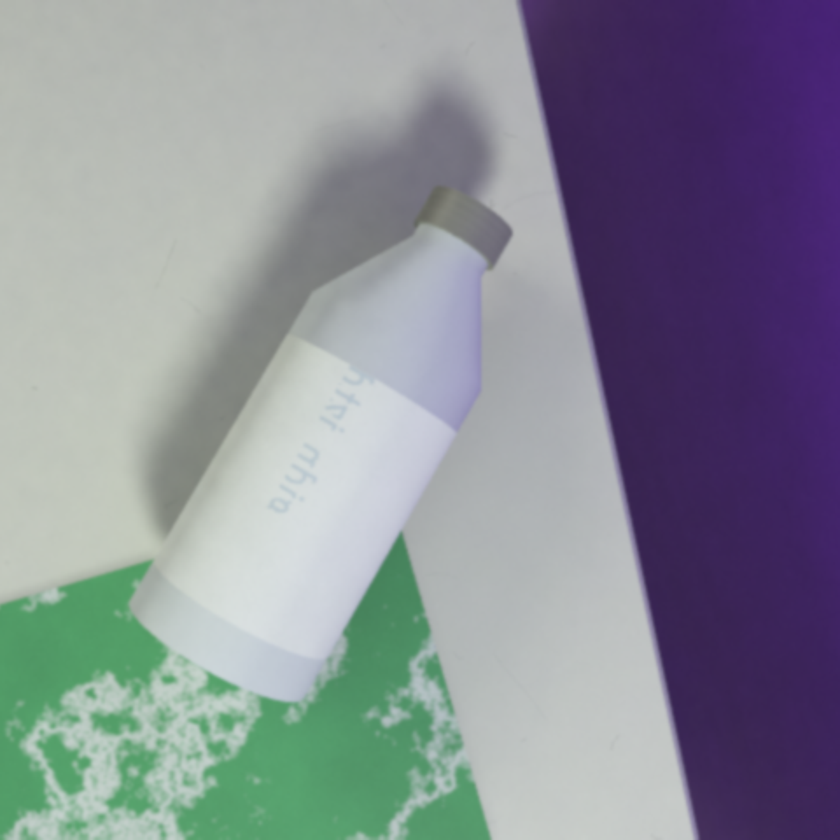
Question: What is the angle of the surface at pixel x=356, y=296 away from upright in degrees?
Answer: 49

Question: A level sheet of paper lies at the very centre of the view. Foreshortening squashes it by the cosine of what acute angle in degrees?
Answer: 4

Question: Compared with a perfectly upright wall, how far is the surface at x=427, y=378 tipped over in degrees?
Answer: 59

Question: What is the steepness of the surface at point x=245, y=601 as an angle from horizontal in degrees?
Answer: 6

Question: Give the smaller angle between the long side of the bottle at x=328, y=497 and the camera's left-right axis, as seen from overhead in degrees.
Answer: 60

